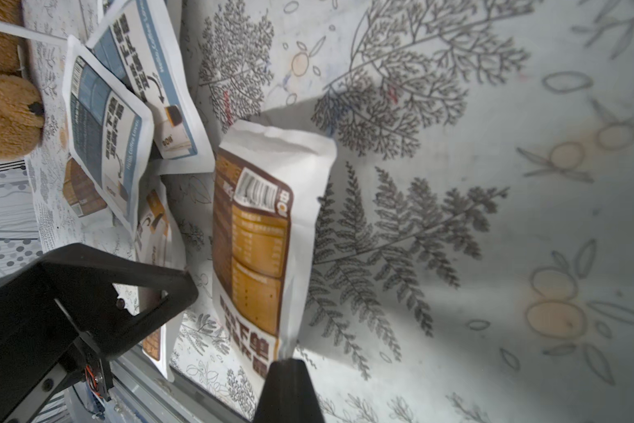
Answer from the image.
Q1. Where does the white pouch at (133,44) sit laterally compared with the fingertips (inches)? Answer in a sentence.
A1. To be in line with the white pouch at (133,44), the fingertips should slide 3.4 in left.

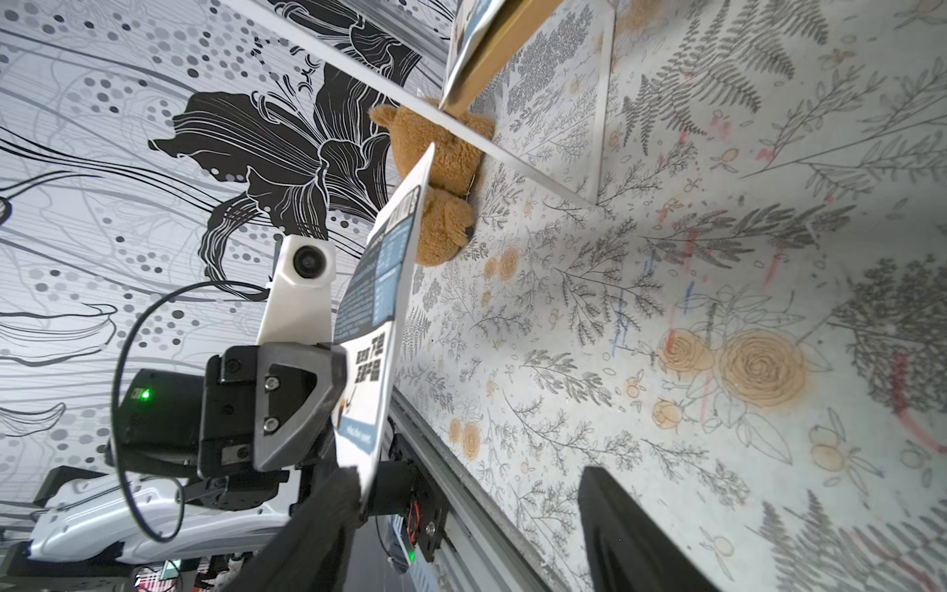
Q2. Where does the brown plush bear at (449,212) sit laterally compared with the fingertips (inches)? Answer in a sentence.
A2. To be in line with the brown plush bear at (449,212), the fingertips should slide 1.3 in left.

